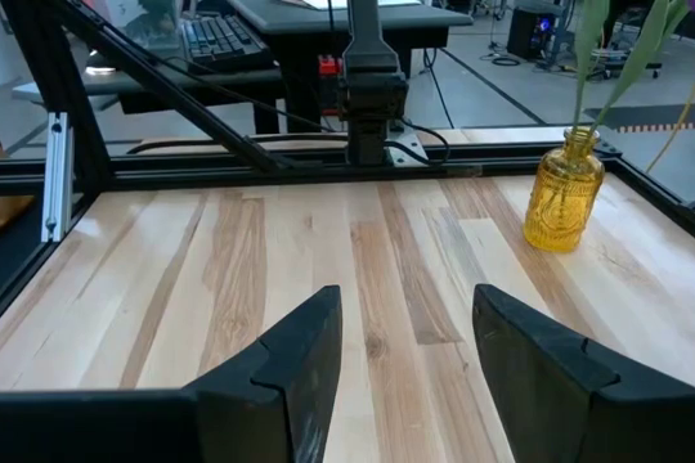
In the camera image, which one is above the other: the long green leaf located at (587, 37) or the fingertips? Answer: the long green leaf located at (587, 37)
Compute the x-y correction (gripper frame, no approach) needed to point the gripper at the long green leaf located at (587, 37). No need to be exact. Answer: 18 centimetres right, 9 centimetres up
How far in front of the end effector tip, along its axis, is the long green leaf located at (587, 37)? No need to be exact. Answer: 30 centimetres
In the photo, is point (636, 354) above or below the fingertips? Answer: below
